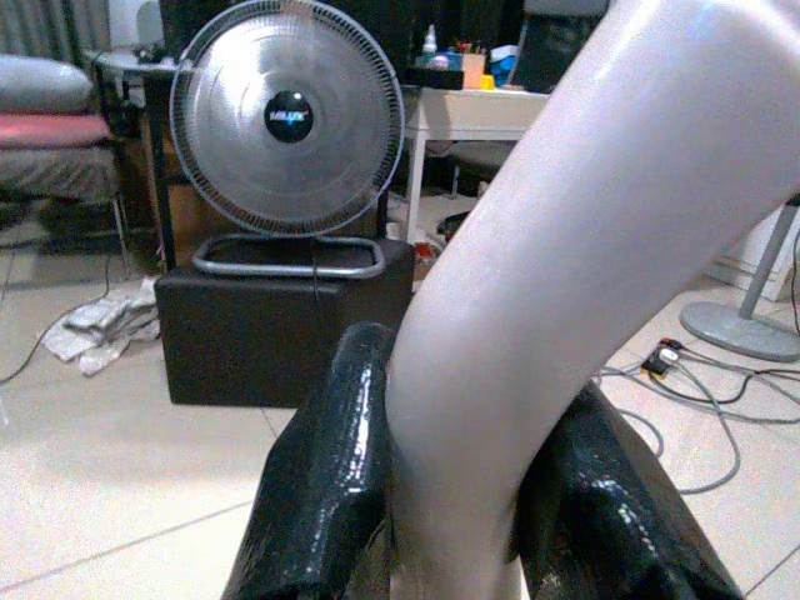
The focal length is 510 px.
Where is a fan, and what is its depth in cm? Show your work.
Position in the image: (286, 119)
Edges: (173, 135), (402, 141)
Apparent span = √((402 - 173)² + (141 - 135)²) = 229 px
True span ≈ 41.4 cm
Depth = focal length · true span / apparent span = 510 · 41.4 / 229 = 92.2 cm
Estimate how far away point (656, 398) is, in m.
1.18
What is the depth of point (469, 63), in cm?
123.8
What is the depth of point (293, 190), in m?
0.94
